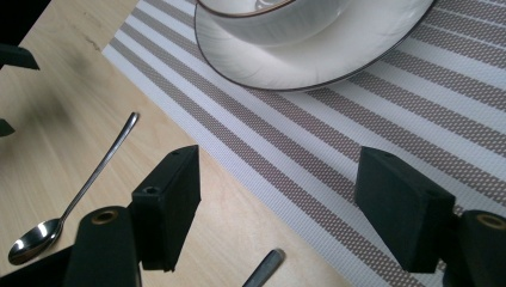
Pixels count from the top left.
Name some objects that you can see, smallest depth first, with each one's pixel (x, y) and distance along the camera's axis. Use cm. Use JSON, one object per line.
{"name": "white bowl", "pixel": [261, 23], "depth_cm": 14.1}
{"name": "striped placemat", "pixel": [437, 102], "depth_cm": 15.5}
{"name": "dark utensil handle", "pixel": [275, 257], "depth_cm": 16.7}
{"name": "white saucer", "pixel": [368, 30], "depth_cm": 17.7}
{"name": "silver metal spoon", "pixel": [42, 236], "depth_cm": 26.0}

